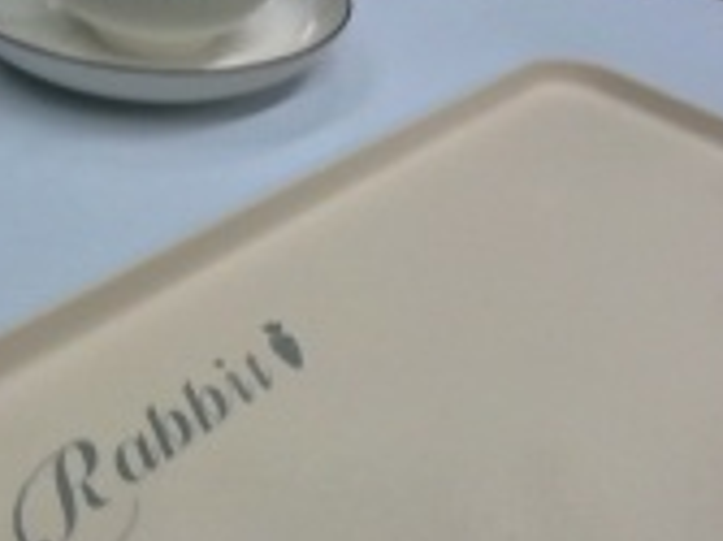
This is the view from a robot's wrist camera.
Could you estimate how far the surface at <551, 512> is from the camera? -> 25.4 cm.
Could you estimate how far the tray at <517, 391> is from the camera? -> 28.7 cm.
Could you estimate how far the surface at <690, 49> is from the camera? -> 52.4 cm.
